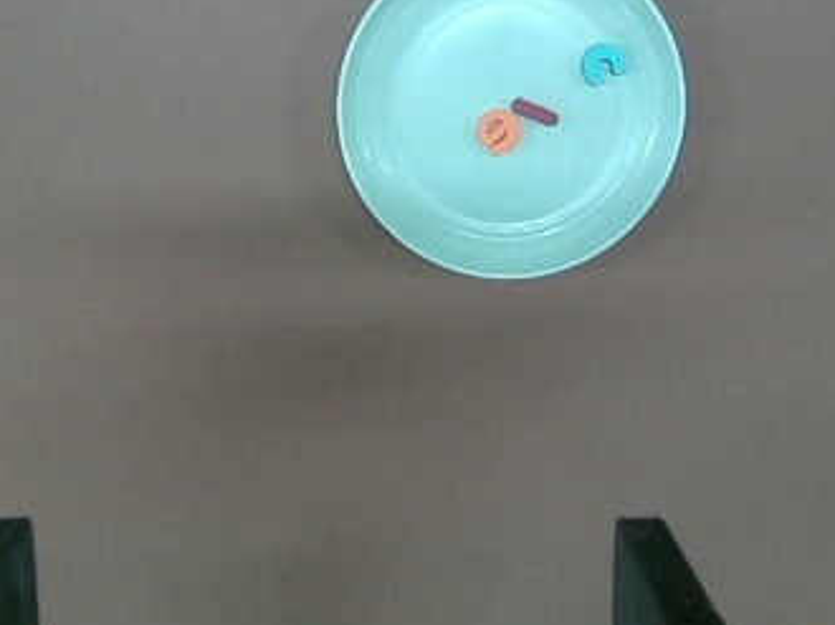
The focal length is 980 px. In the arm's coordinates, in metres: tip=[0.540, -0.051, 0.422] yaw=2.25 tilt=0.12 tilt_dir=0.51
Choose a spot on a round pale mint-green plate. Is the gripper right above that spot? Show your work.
Round pale mint-green plate: pixel (492, 18)
Spot straight below the gripper: (386, 127)
Gap right in the picture ≈ 0.062 m
Gap up in the picture ≈ 0.061 m
Picture right, in the arm's axes = (cos(yaw), sin(yaw)) = (cos(2.25), sin(2.25)) = (-0.628, 0.778)
Picture up, in the arm's axes = (-sin(yaw), cos(yaw)) = (-0.778, -0.628)
Move = gap right × picture right + gap up × picture up = 0.062 × (-0.628, 0.778) + 0.061 × (-0.778, -0.628) = (-0.086, 0.010) m
Target = tip + move = (0.540, -0.051) + (-0.086, 0.010) = (0.454, -0.041) m
Length of the move = √((-0.086)² + 0.010²) = 0.087 m
Lined up (within 0.02 m)? 0.087 ≥ 0.02, so no
